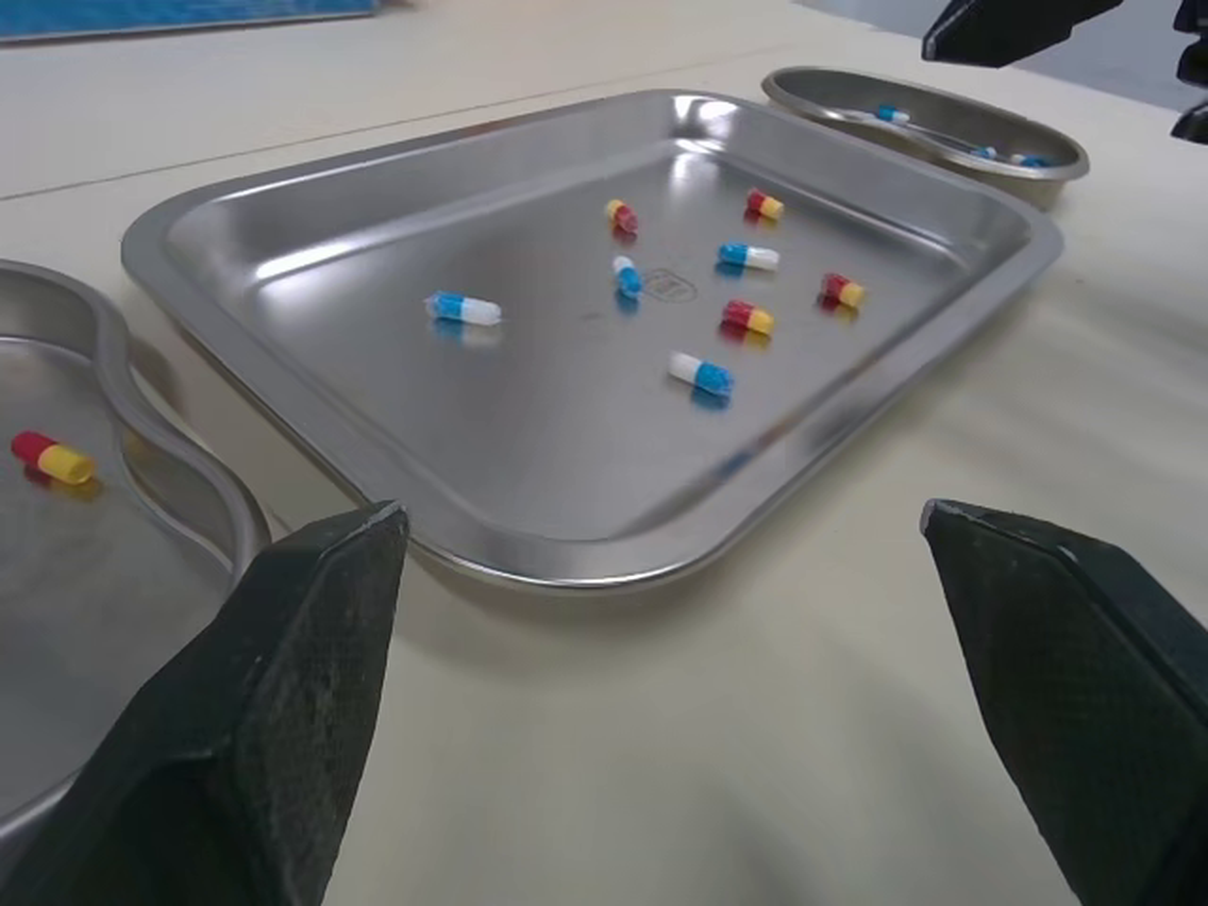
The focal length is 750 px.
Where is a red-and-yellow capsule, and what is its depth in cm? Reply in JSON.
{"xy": [57, 461], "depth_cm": 16.6}
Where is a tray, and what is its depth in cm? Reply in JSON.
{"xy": [548, 457], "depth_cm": 19.6}
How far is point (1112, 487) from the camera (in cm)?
21.4
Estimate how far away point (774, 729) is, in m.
0.145
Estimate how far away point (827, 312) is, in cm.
27.4
